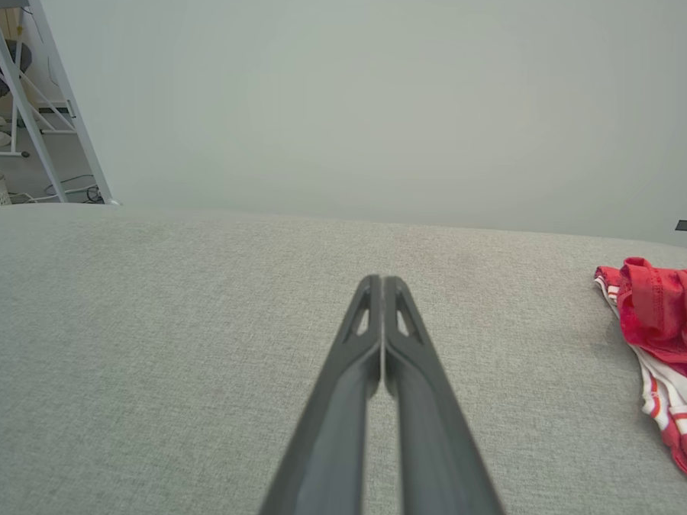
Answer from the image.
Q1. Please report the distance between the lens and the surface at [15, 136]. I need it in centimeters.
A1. 216.8 centimeters

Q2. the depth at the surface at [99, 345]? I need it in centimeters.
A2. 29.9 centimeters

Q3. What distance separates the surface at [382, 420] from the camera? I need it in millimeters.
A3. 233 millimeters

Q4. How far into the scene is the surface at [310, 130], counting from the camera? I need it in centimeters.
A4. 66.9 centimeters

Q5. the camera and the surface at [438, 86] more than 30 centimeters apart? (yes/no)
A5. Yes

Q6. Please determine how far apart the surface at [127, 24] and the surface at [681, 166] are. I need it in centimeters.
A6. 95.2 centimeters

